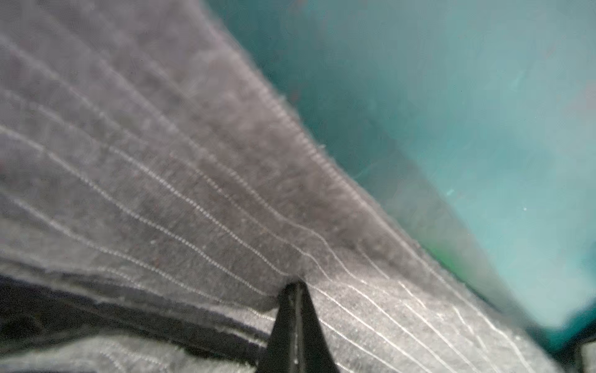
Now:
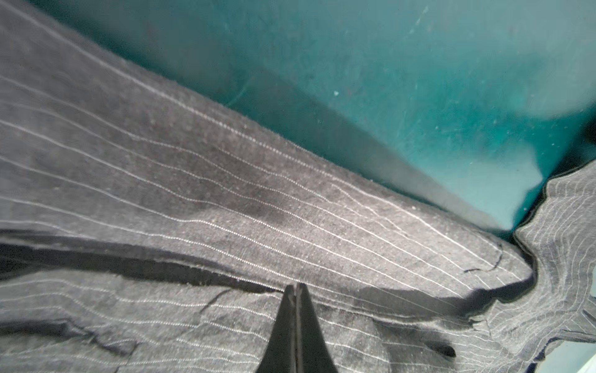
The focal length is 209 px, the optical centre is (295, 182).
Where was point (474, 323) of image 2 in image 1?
out of view
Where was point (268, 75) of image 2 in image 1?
[394, 162]
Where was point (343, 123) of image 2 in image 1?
[444, 220]
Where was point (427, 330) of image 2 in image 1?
out of view
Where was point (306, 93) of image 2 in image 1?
[422, 185]
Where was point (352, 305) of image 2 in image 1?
out of view
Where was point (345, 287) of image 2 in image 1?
out of view
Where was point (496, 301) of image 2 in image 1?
out of view
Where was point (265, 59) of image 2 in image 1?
[398, 146]
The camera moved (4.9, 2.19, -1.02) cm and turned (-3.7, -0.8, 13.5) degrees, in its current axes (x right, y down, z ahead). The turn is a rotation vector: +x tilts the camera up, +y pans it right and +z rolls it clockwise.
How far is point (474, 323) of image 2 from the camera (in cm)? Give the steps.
Same point in image 1: out of view, so can't triangulate
Depth by eye ≈ 20.0 cm
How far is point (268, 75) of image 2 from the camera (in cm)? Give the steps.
Same point in image 1: (394, 162)
Lens distortion: small, but non-square pixels can throw off triangulation
Depth by eye ≈ 9.2 cm
